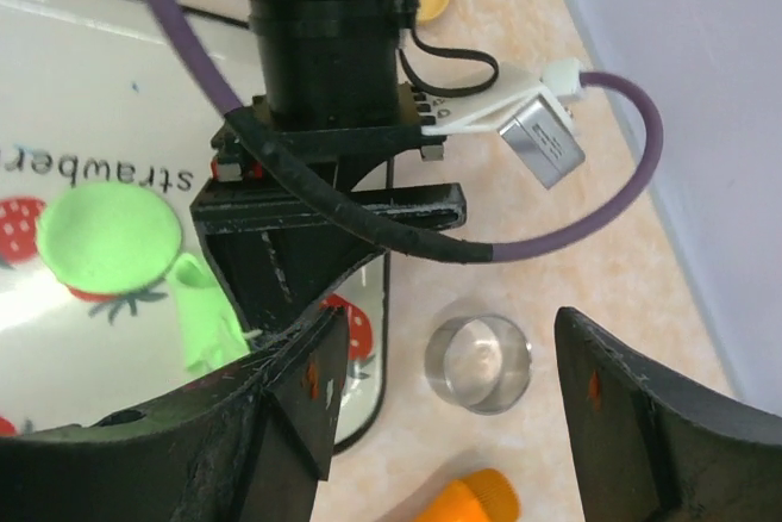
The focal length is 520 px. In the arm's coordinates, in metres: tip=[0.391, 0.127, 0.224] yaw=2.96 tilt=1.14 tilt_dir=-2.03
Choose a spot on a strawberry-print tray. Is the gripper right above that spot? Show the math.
Strawberry-print tray: pixel (85, 111)
Going straight down, the gripper lands at: (283, 334)
Gap right in the image ≈ -0.117 m
Gap up in the image ≈ 0.120 m
Image right, in the arm's axes = (cos(yaw), sin(yaw)) = (cos(2.96), sin(2.96)) = (-0.984, 0.181)
Image up, in the arm's axes = (-sin(yaw), cos(yaw)) = (-0.181, -0.984)
Move = gap right × image right + gap up × image up = -0.117 × (-0.984, 0.181) + 0.120 × (-0.181, -0.984) = (0.093, -0.139) m
Target = tip + move = (0.391, 0.127) + (0.093, -0.139) = (0.484, -0.012) m
Length of the move = √(0.093² + (-0.139)²) = 0.167 m
Lined up (within 0.02 m)? 0.167 ≥ 0.02, so no
